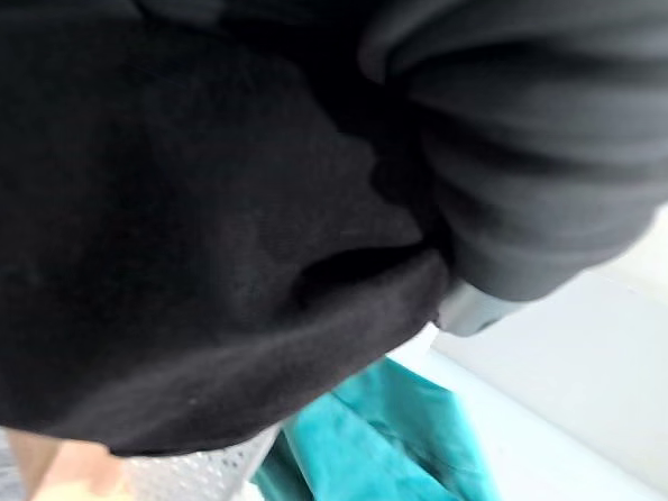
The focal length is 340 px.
how far is point (417,297) from point (2,360) in real life 9.5 centimeters.
how far is point (568,267) from point (485,156) in real life 3.7 centimeters.
how far is point (418,92) from point (31,249) in real life 9.9 centimeters.
What's the camera's distance to point (418,92)? 7.0 centimeters.
Find the depth of point (568,267). 8.1 centimeters.
Find the depth of point (31,249). 8.6 centimeters.
Depth of point (2,360) from the viewer? 7.5 centimeters.
